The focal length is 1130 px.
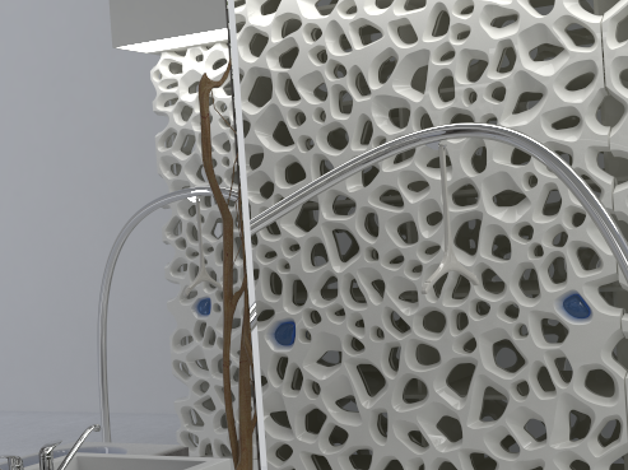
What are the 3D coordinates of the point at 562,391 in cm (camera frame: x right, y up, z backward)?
(107, -68, -481)

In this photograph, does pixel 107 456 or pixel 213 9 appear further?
pixel 107 456

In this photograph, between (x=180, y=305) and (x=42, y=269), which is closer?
(x=180, y=305)

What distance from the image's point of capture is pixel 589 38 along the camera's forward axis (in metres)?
5.85

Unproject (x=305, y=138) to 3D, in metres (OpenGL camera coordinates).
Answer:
(-0.04, 0.47, -5.48)

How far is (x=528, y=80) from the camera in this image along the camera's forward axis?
192 inches

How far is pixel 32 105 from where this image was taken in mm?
3274

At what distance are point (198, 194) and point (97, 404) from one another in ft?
2.24

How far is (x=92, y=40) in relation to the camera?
10.3 ft

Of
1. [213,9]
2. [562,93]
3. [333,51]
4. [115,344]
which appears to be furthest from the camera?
[333,51]

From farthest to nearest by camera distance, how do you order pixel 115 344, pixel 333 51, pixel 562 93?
pixel 333 51 → pixel 562 93 → pixel 115 344

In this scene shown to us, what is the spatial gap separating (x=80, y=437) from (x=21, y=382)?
0.26 m

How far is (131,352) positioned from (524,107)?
11.6 ft

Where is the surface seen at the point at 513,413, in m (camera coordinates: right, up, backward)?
(0.88, -0.79, -4.94)

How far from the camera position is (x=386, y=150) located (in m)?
4.47

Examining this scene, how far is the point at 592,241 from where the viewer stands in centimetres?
472

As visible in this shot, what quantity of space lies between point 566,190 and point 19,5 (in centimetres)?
246

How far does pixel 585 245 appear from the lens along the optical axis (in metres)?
4.77

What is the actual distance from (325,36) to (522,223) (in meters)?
1.32

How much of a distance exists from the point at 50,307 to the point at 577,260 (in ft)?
7.97

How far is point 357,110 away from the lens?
5.29m

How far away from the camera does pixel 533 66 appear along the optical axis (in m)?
4.85

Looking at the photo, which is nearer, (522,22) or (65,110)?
(65,110)
